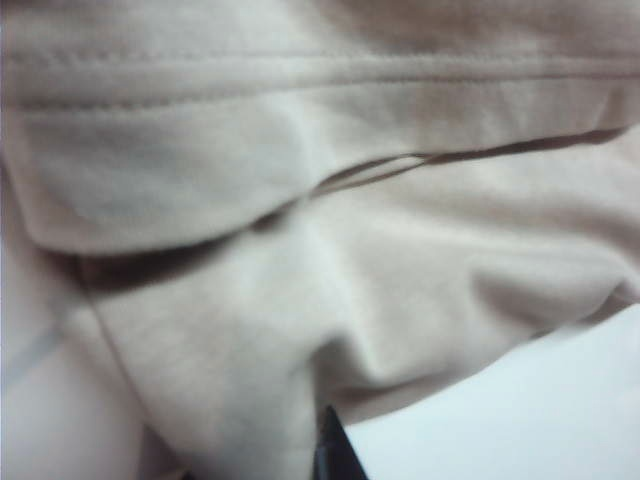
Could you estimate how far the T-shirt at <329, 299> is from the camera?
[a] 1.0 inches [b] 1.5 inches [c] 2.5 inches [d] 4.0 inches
[d] 4.0 inches
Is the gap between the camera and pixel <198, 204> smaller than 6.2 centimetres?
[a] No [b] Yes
[a] No
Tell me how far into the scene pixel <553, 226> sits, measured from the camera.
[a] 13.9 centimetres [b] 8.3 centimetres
[a] 13.9 centimetres
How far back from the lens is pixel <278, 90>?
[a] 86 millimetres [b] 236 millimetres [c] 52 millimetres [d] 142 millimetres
[a] 86 millimetres
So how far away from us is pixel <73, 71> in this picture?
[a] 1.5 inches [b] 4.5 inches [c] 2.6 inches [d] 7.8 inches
[c] 2.6 inches
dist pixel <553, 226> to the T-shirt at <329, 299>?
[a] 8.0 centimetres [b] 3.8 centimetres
[a] 8.0 centimetres
